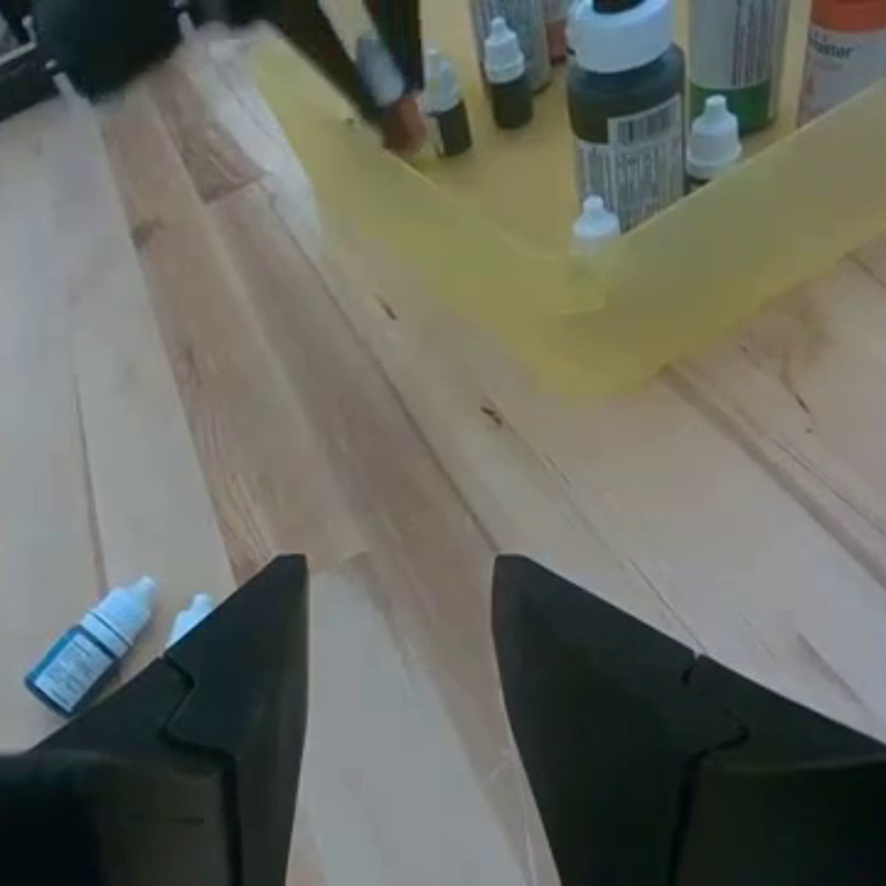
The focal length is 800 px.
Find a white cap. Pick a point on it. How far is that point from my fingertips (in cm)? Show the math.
Where the fingertips would meet: pixel (404, 583), depth ≈ 10.9 cm
White cap: pixel (621, 40), depth ≈ 23.8 cm
Forward = object depth - fingertip depth = 23.8 - 10.9 = 12.9 cm
Right of the fingertips ≈ 7.7 cm
Down from the fingertips ≈ -14.0 cm
Straight-line distance = √(forward² + right² + down²) = √(12.9² + 7.7² + (-14.0)²) = 20.5 cm
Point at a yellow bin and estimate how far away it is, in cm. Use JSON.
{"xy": [604, 316], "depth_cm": 23.2}
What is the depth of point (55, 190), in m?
0.52
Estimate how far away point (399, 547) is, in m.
0.25
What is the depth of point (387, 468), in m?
0.27
